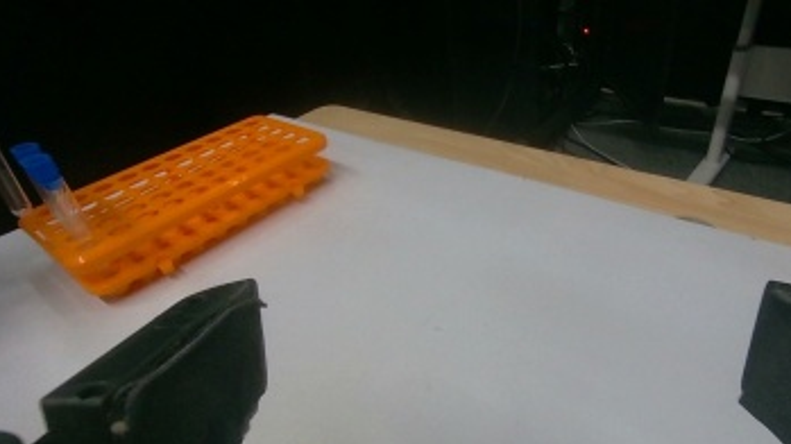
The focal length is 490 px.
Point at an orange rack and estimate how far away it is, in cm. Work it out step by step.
Pixel: (171, 205)
Edge pixels: (56, 261), (325, 141)
Size in pixels = √((325 - 56)² + (261 - 141)²) = 295 px
True size ≈ 23.6 cm
Depth = focal length × true size / size in pixels = 490 × 23.6 / 295 = 39.2 cm
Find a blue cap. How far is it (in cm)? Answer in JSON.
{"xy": [41, 168], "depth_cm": 32.1}
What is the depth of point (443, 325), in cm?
33.3
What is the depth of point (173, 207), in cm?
39.9
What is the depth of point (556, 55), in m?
1.810
